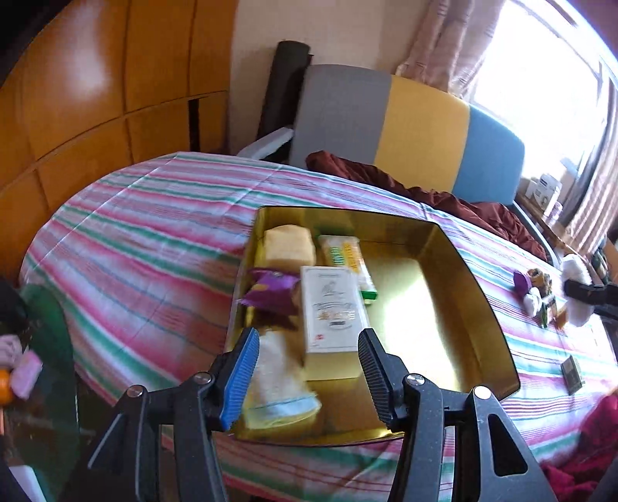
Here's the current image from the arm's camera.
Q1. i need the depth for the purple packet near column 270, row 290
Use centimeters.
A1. Approximately 23.0 centimeters.

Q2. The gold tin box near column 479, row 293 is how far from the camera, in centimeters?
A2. It's 23.5 centimeters away.

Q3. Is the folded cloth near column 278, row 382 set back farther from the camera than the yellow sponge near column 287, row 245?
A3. no

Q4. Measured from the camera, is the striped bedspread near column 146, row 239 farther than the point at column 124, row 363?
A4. yes

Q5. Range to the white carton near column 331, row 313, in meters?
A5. Estimated at 0.189 meters.

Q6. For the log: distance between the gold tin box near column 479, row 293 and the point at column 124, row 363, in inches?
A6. My estimate is 16.0 inches.

